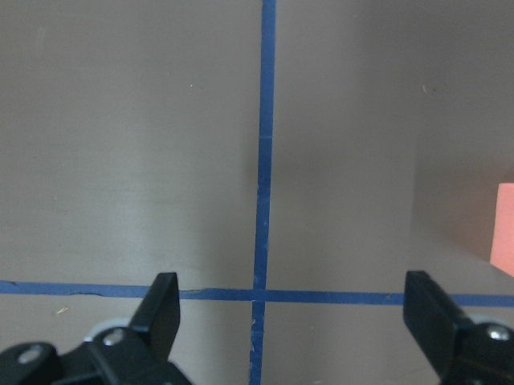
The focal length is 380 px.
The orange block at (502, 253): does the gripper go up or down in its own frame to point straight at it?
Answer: It's down in the gripper's frame.
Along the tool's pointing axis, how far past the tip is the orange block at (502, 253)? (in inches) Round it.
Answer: The orange block at (502, 253): 5 inches.
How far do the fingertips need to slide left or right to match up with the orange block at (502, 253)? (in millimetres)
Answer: Probably 164 millimetres to the right.
